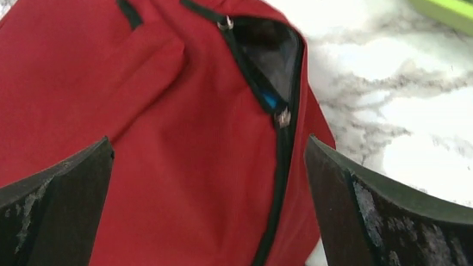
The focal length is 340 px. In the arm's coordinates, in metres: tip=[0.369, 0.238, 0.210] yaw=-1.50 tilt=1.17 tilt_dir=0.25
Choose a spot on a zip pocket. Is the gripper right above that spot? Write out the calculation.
Zip pocket: pixel (265, 46)
Going straight down, the gripper lands at: (266, 165)
Offset right in the picture: about -0.014 m
Offset up in the picture: about 0.121 m
Picture right, in the arm's axes = (cos(yaw), sin(yaw)) = (cos(-1.50), sin(-1.50)) = (0.071, -0.997)
Picture up, in the arm's axes = (-sin(yaw), cos(yaw)) = (0.997, 0.071)
Move = offset right * picture right + offset up * picture up = -0.014 * (0.071, -0.997) + 0.121 * (0.997, 0.071) = (0.120, 0.023) m
Goal = tip + move = (0.369, 0.238) + (0.120, 0.023) = (0.489, 0.261) m
Length of the move = sqrt(0.120^2 + 0.023^2) = 0.122 m
Lined up (within 0.02 m)? 0.122 >= 0.02, so no
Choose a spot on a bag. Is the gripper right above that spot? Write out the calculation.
Bag: pixel (131, 46)
Going straight down, the gripper lands at: (266, 165)
Offset right in the picture: about -0.096 m
Offset up in the picture: about 0.094 m
Picture right, in the arm's axes = (cos(yaw), sin(yaw)) = (cos(-1.50), sin(-1.50)) = (0.071, -0.997)
Picture up, in the arm's axes = (-sin(yaw), cos(yaw)) = (0.997, 0.071)
Move = offset right * picture right + offset up * picture up = -0.096 * (0.071, -0.997) + 0.094 * (0.997, 0.071) = (0.087, 0.102) m
Goal = tip + move = (0.369, 0.238) + (0.087, 0.102) = (0.456, 0.340) m
Length of the move = sqrt(0.087^2 + 0.102^2) = 0.134 m
Lined up (within 0.02 m)? 0.134 >= 0.02, so no
